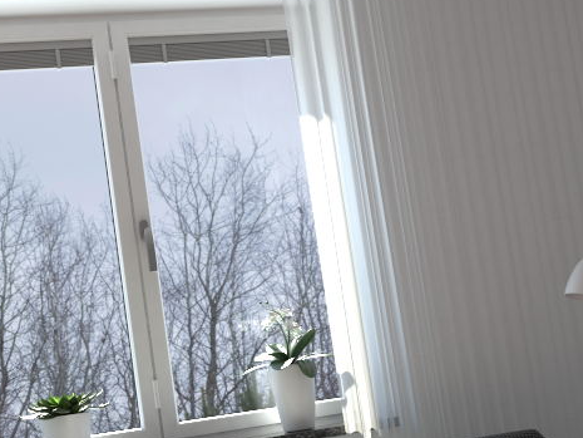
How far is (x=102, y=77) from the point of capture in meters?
3.84

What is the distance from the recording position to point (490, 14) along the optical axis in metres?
3.99

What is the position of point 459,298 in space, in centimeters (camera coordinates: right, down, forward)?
(57, 27, 377)

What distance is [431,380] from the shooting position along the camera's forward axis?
367 cm

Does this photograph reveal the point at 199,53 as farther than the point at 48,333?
Yes

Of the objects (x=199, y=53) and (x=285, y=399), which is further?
(x=199, y=53)

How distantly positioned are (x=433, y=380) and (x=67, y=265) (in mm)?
1281

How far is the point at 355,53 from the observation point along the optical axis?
379 cm

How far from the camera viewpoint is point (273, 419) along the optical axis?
3.79m

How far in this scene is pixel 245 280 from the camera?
389 cm

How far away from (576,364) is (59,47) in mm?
2083

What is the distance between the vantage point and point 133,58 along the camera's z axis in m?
3.90

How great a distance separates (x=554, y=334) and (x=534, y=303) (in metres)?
0.13

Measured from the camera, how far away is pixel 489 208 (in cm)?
384

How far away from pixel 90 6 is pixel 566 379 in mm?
2061

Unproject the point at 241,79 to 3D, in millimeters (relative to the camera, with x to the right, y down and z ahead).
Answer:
(-180, -498, 4024)

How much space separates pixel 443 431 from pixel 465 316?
15.5 inches

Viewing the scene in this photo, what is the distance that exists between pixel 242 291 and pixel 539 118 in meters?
1.21

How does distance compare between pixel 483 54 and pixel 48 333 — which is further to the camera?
pixel 483 54

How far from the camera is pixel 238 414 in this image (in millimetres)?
3757

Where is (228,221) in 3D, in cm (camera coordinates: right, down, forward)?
(-22, 1, 391)
